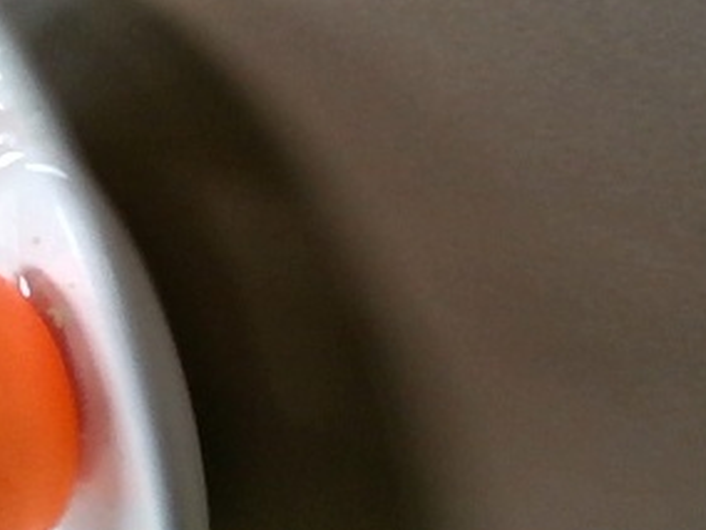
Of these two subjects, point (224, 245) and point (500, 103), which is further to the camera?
point (224, 245)

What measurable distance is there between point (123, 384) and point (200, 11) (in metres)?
0.071

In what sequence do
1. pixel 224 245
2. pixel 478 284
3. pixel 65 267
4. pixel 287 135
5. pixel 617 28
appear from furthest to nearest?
pixel 65 267 → pixel 224 245 → pixel 287 135 → pixel 478 284 → pixel 617 28

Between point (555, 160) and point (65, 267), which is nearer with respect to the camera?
point (555, 160)

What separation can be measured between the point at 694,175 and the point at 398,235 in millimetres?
49

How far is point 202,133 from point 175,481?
0.069 meters

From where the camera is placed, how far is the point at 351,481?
0.173m

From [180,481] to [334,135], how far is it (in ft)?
0.193

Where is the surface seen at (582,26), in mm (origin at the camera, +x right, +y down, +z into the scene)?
(27, -29, 119)

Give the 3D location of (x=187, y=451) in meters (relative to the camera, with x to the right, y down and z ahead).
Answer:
(-0.025, 0.028, 0.144)

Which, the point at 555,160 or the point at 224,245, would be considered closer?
the point at 555,160

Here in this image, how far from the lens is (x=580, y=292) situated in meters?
0.129

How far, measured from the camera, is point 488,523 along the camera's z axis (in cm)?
15.1

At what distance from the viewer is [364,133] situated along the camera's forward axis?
0.150 meters

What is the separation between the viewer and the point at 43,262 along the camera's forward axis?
0.211 metres

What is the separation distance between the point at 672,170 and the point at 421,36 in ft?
0.135

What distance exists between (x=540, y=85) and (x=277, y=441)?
9.2 cm

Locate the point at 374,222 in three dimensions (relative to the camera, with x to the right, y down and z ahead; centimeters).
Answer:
(0.3, -0.7, 15.3)

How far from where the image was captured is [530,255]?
13.3 cm

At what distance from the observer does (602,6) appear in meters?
0.117

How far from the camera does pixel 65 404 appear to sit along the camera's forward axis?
0.664ft

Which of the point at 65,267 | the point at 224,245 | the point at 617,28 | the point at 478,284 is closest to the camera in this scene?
the point at 617,28

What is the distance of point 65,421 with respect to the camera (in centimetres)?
20.2
